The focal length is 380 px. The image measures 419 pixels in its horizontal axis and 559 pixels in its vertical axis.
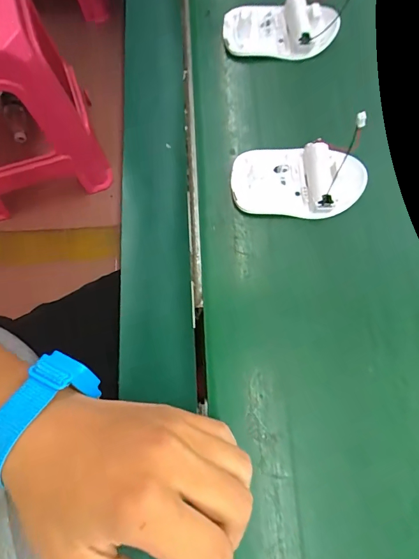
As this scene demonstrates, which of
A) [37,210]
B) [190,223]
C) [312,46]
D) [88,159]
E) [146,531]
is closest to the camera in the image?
[146,531]

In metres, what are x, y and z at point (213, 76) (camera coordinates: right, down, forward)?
(0.004, -0.178, 0.325)

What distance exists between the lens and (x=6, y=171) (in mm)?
986

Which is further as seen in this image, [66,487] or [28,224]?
[28,224]

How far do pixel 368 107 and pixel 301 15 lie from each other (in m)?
0.097

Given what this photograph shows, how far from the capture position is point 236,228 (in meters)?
0.280

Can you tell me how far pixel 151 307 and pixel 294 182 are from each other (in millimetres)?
144

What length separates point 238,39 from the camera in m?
0.329

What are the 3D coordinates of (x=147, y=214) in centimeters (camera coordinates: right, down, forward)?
(-4.5, -4.7, 26.8)

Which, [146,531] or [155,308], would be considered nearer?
[146,531]

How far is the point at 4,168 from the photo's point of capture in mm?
975

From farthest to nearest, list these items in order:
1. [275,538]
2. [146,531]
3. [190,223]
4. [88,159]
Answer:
[88,159], [190,223], [275,538], [146,531]

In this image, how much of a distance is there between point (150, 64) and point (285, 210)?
0.178 metres

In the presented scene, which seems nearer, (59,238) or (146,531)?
(146,531)

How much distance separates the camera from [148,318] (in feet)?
0.820

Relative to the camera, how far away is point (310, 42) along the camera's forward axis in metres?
0.316

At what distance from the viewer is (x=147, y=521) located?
5.92 inches

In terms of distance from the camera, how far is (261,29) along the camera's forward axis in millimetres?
329

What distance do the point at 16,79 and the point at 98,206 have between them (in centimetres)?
49.2

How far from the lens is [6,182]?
1.025 m

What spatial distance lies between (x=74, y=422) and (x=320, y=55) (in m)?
0.342

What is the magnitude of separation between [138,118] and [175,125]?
0.031 m

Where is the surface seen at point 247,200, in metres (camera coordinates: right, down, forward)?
(0.028, -0.059, 0.279)
